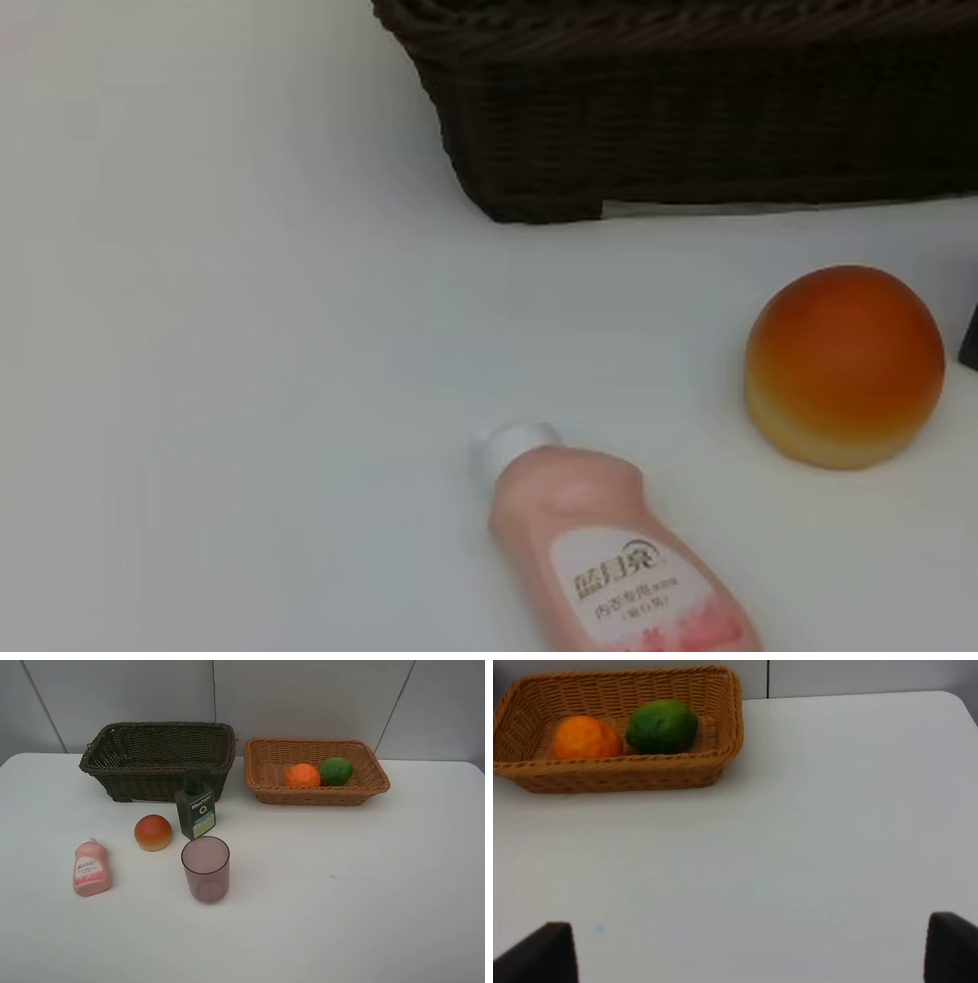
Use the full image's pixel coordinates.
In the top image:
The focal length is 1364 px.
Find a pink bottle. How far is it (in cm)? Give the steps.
Location: (622, 612)
Edges: (536, 614), (670, 532)
Size in pixels = sqrt((670 - 536)**2 + (614 - 532)**2) = 157 px
Real size ~ 5.0 cm
Depth = focal length * real size / size in pixels = 1364 * 5.0 / 157 = 43.4 cm
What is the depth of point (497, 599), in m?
0.446
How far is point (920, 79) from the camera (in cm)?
49.9
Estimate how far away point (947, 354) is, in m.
0.510
